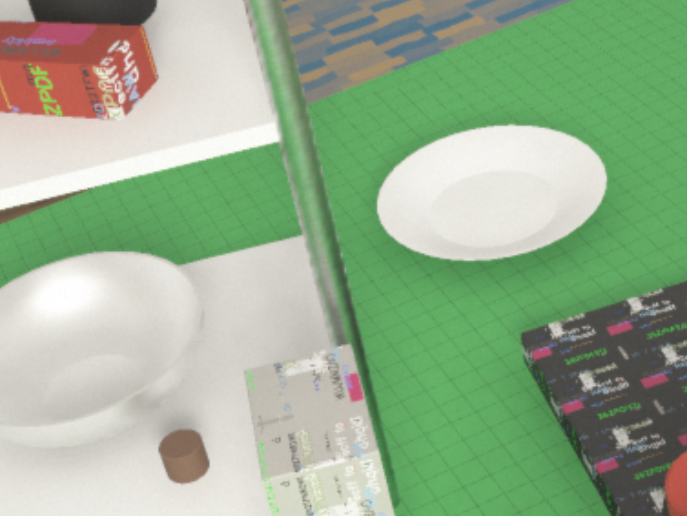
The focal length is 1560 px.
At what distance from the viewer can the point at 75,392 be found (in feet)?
3.73

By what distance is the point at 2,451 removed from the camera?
110.6 cm

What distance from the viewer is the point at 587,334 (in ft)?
3.50

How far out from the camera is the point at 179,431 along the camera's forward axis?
1051 mm

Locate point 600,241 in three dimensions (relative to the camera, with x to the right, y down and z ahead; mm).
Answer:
(196, -13, 1187)

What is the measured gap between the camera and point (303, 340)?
114.1 centimetres

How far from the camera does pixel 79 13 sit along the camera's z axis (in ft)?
3.08

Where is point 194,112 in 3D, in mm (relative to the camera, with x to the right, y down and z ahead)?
(-83, -81, 863)

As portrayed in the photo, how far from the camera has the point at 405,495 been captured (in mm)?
1015

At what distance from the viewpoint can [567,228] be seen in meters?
1.18

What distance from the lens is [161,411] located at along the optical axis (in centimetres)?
110.8

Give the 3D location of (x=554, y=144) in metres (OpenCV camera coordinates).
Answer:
(0.172, -0.092, 1.271)
